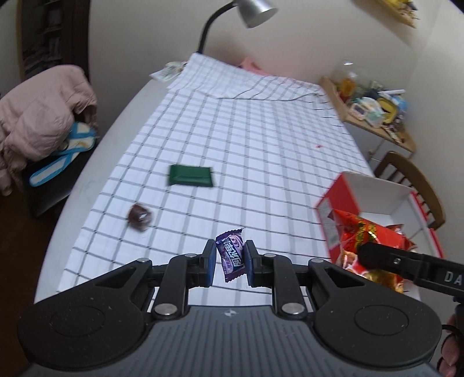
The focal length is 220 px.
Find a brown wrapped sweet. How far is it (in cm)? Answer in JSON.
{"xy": [140, 216], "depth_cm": 31.3}
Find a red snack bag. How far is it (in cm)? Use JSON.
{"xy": [368, 237], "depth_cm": 15.3}
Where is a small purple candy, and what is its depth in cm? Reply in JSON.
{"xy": [232, 255], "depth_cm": 14.3}
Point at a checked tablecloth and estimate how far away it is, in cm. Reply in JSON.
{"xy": [246, 139], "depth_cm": 55.1}
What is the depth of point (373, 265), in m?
0.134
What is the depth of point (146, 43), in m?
0.824
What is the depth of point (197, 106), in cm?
60.9
